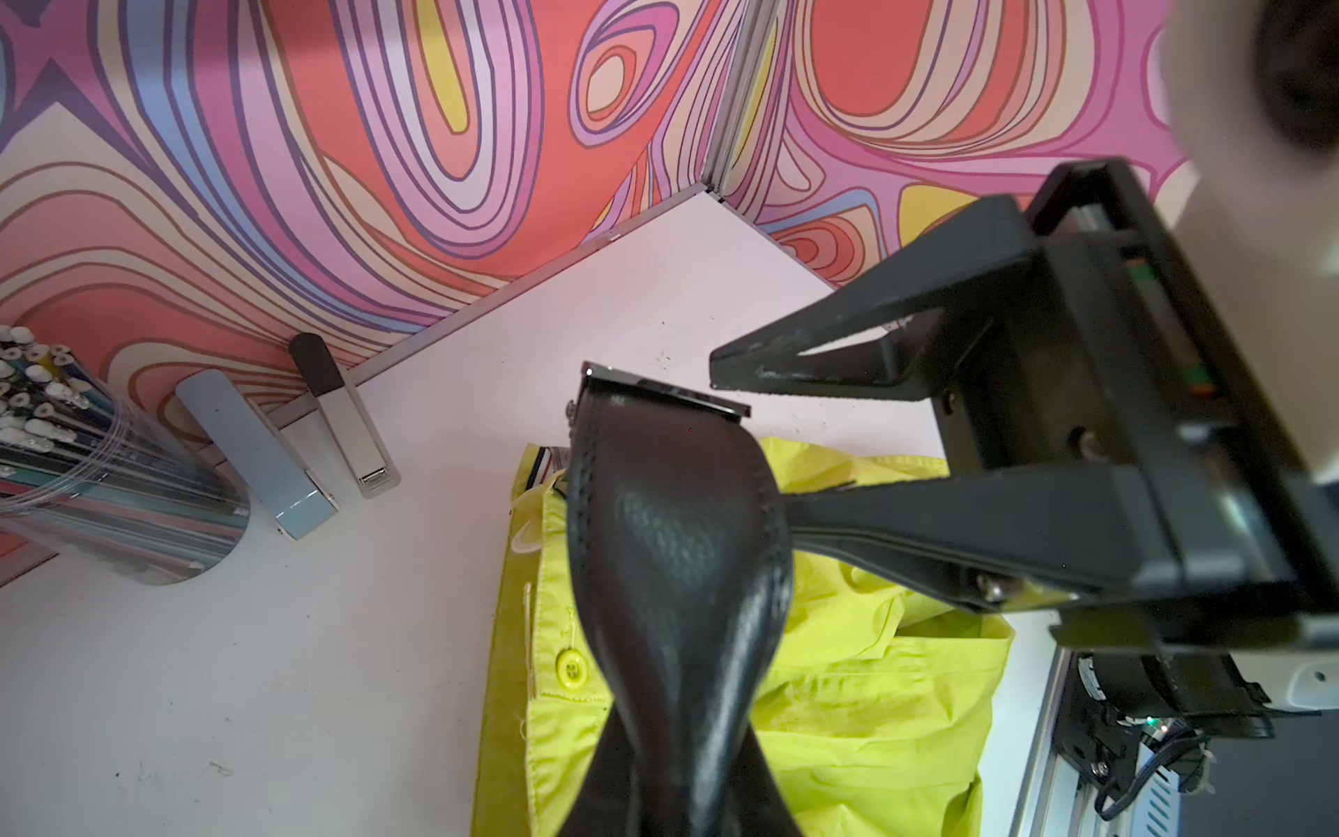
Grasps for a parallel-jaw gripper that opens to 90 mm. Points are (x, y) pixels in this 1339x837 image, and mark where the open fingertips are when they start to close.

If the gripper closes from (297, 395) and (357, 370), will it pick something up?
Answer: Yes

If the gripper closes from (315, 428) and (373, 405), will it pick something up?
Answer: Yes

